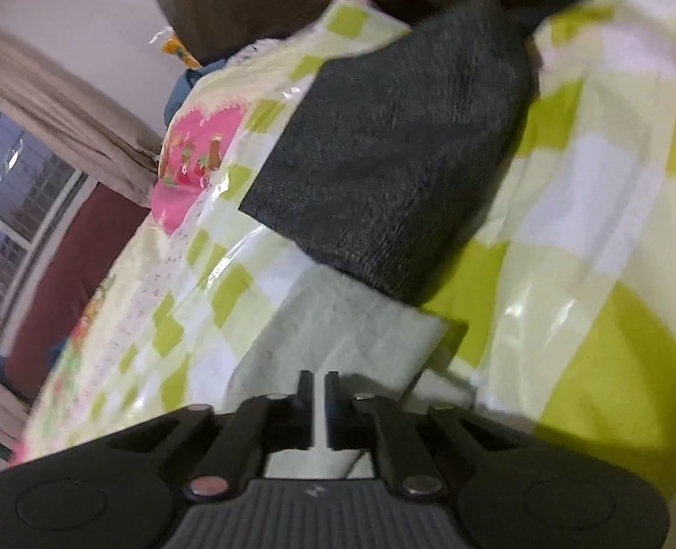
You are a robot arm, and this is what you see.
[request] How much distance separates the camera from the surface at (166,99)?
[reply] 187.7 centimetres
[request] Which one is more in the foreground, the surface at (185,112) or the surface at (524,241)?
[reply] the surface at (524,241)
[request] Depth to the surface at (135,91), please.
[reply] 177.1 centimetres
